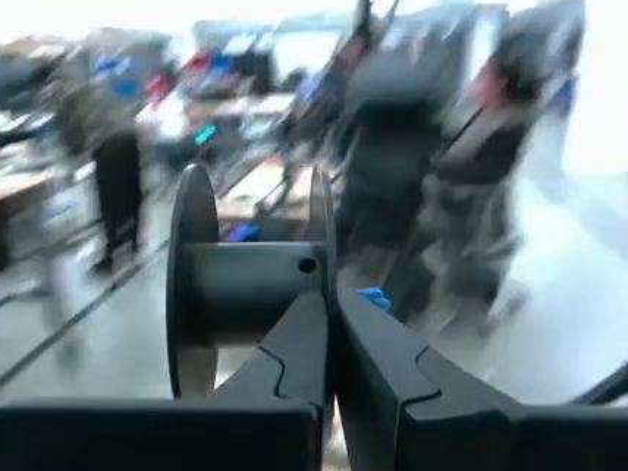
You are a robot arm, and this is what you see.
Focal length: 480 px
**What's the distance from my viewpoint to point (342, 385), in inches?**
Somewhere near 3.6 inches.

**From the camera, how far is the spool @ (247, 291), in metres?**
Estimated at 0.119 metres.

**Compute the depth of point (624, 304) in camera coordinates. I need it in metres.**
That's 2.652 metres.

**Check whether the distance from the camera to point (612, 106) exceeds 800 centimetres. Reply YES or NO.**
NO

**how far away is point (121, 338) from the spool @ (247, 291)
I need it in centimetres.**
My estimate is 268.8 centimetres.

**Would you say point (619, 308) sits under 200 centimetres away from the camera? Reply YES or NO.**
NO

